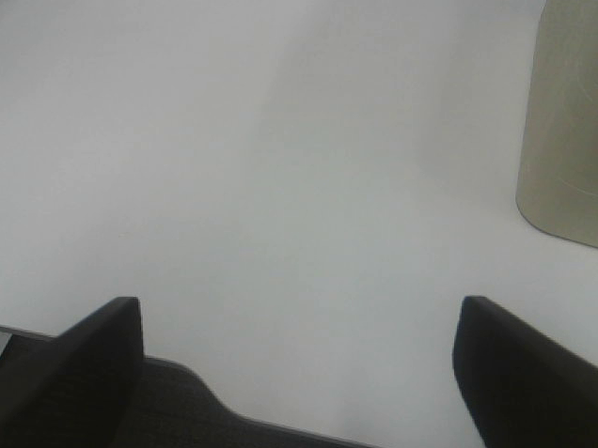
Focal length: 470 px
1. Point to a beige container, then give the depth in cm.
562,122, 33.2 centimetres
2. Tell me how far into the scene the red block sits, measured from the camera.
No red block in view, so I can't say.
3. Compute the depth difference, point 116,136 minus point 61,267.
6.6 centimetres
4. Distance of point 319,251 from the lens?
38.0 centimetres
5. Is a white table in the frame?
yes
